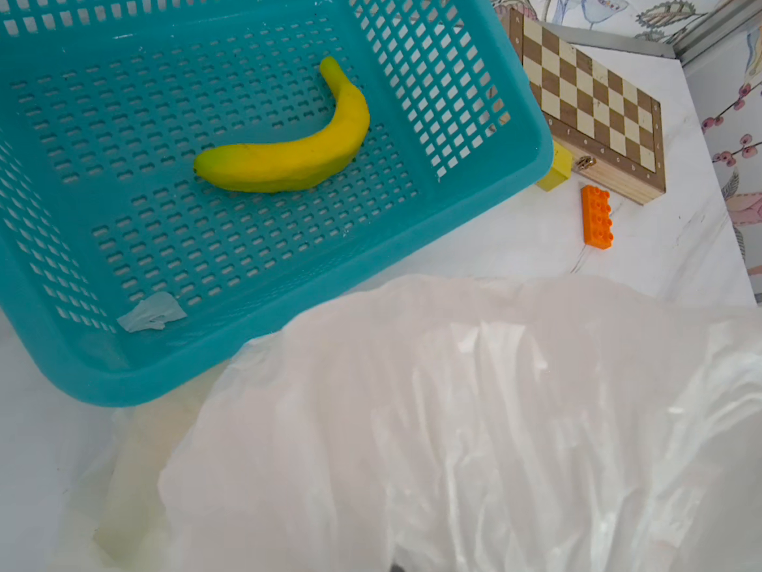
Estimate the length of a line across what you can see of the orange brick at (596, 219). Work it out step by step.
True size ≈ 6.6 cm
Edges: (594, 186), (599, 247)
Apparent size = √((599 - 594)² + (247 - 186)²) = 61 px
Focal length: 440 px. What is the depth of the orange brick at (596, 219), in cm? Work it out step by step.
Distance from the camera = focal length × true size / apparent size = 440 × 6.6 / 61 = 47.6 cm
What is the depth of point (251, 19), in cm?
35.5
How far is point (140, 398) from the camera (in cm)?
18.8
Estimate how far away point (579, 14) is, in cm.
57.9
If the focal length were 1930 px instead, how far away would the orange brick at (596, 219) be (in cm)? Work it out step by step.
Distance from the camera = focal length × true size / apparent size = 1930 × 6.6 / 61 = 208.8 cm
